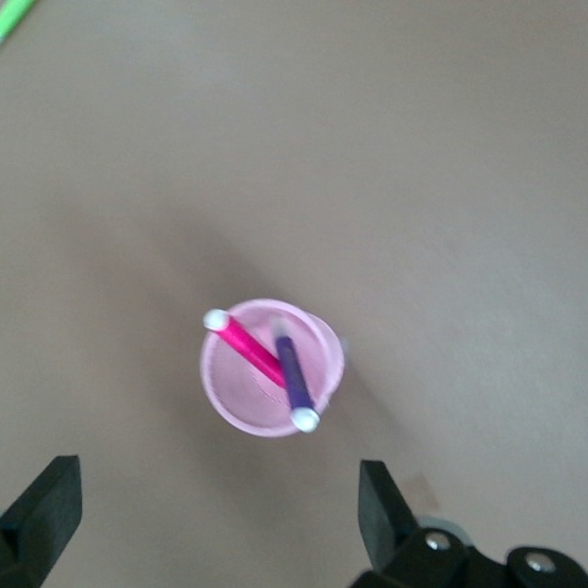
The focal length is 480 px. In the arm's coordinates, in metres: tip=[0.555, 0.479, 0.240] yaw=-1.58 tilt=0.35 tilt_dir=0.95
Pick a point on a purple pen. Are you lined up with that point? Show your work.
Purple pen: pixel (305, 417)
Where the gripper would land: (295, 411)
Error right in the image ≈ 0.006 m
Error up in the image ≈ -0.003 m
Image right, in the arm's axes = (cos(yaw), sin(yaw)) = (cos(-1.58), sin(-1.58)) = (-0.009, -1.000)
Image up, in the arm's axes = (-sin(yaw), cos(yaw)) = (1.000, -0.009)
Move = error right × image right + error up × image up = 0.006 × (-0.009, -1.000) + (-0.003) × (1.000, -0.009) = (-0.003, -0.006) m
New position = tip + move = (0.555, 0.479) + (-0.003, -0.006) = (0.552, 0.473) m
Distance to move = √((-0.003)² + (-0.006)²) = 0.007 m
Lined up (within 0.02 m)? 0.007 < 0.02, so yes
